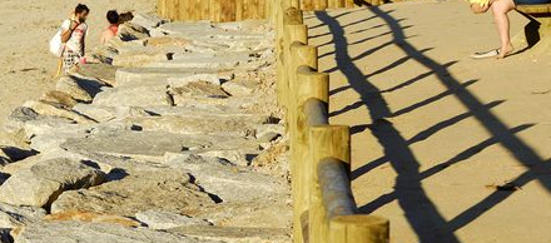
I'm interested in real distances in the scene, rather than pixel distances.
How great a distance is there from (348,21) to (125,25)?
4986 millimetres

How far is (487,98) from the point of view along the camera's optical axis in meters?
11.0

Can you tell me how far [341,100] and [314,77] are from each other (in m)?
5.55

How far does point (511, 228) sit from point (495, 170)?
1.45 m

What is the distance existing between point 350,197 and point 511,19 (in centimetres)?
1283

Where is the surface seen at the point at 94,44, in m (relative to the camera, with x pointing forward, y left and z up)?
(25.36, 3.20, 1.36)

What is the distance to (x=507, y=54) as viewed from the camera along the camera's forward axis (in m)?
13.1

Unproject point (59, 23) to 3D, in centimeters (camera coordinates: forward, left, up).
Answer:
(3210, 482, 220)

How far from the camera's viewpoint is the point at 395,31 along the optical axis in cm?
1700

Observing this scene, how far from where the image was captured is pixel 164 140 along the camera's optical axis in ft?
38.0

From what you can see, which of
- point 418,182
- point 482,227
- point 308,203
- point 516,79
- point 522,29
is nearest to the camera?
point 308,203

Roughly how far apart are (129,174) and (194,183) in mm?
823

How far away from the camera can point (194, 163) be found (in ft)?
34.3

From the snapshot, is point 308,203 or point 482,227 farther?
point 482,227

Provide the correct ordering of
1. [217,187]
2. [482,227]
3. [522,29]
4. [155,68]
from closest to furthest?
[482,227] → [217,187] → [522,29] → [155,68]

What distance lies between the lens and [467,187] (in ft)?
25.8

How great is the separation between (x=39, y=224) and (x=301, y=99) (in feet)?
9.55

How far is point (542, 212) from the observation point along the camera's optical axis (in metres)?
7.11

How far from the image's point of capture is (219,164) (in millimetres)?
10319

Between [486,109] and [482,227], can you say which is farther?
[486,109]

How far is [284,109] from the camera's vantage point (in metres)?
11.4

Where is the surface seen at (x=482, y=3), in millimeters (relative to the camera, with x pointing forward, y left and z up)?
(12816, -1890, 1082)

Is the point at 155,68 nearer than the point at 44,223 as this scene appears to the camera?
No
